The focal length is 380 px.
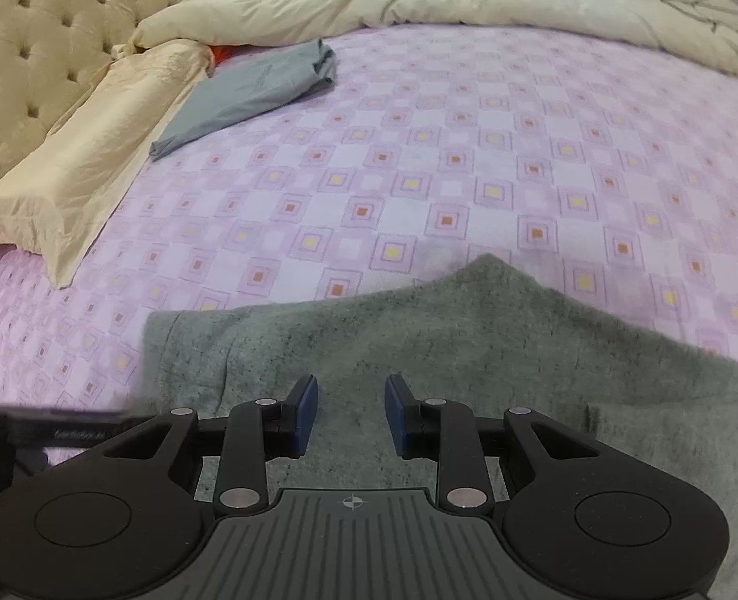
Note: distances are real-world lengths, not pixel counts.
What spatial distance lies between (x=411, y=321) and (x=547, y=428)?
18.8 centimetres

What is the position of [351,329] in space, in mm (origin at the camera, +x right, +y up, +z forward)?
(-13, -20, 270)

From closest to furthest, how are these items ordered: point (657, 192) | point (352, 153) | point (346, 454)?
point (346, 454)
point (657, 192)
point (352, 153)

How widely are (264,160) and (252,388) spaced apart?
303 mm

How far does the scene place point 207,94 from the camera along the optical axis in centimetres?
59.6

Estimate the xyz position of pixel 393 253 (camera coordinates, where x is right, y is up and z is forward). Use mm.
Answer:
(21, 39, 324)

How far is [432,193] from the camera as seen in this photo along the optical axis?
35.3cm

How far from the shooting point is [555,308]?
248mm

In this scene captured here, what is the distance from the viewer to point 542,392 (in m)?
0.225

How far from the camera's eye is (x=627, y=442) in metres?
0.193

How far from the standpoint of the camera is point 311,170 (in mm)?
410

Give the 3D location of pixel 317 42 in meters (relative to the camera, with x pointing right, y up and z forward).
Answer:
(-0.087, 0.452, 0.562)

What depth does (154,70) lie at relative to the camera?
628 millimetres

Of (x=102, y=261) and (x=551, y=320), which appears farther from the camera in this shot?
(x=102, y=261)

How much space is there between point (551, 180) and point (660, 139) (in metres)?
0.191

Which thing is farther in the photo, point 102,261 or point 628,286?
point 102,261

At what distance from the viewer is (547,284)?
278 millimetres

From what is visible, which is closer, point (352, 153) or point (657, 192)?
point (657, 192)

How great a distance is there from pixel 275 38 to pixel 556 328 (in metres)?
0.815

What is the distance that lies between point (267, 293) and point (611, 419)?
0.941 ft

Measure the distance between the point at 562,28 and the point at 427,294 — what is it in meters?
0.646

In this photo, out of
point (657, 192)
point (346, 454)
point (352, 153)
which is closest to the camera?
point (346, 454)

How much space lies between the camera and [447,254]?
1.023ft
